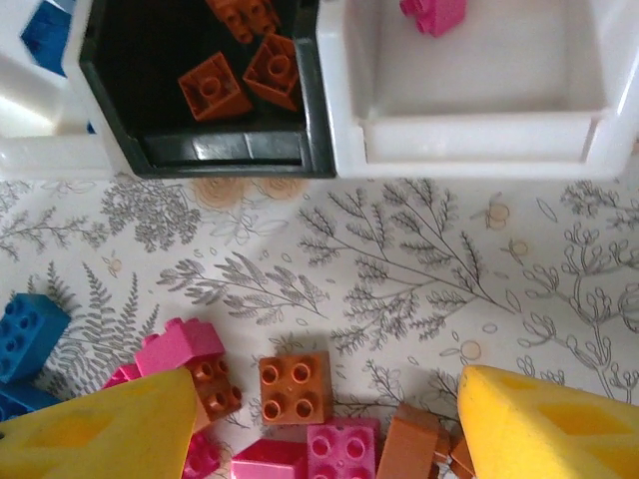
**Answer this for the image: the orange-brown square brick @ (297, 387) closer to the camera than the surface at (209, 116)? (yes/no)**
Yes.

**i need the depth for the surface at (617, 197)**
7.1 inches.

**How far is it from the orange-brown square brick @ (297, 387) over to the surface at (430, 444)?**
2.5 inches.

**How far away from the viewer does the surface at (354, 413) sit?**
7.7 inches.

